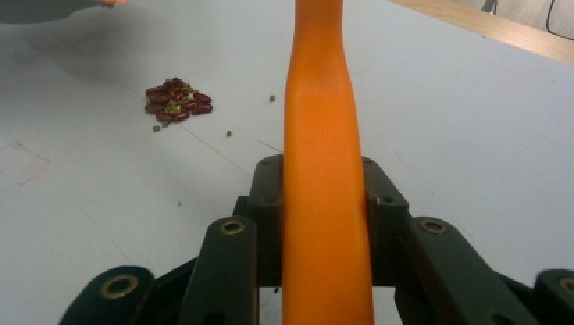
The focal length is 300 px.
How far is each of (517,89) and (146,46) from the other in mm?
363

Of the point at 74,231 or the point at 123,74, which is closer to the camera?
the point at 74,231

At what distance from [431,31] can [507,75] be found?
0.093 metres

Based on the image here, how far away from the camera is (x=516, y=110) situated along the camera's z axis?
264 mm

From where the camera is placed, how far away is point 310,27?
0.360ft

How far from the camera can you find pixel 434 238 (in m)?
0.068

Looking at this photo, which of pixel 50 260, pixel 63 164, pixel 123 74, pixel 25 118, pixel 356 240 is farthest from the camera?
pixel 123 74

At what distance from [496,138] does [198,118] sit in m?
0.246

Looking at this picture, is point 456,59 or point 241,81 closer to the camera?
point 241,81

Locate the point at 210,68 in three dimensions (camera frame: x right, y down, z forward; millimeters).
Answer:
(-73, -90, 289)

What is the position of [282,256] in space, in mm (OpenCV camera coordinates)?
(-1, 25, 80)

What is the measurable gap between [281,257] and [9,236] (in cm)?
20.7

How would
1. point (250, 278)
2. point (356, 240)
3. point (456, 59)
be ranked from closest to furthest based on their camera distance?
point (250, 278), point (356, 240), point (456, 59)

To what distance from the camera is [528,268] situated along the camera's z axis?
0.604 ft

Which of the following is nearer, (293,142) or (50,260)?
(293,142)

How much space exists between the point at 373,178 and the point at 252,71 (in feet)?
0.738

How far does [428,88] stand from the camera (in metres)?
0.280

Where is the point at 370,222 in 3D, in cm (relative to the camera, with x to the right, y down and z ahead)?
(2.2, 1.6, 8.0)

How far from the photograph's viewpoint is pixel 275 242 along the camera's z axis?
0.080 metres

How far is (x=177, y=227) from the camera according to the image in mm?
196

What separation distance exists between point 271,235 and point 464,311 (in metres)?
0.046

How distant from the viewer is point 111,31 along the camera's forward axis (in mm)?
319

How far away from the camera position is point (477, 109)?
0.264 meters
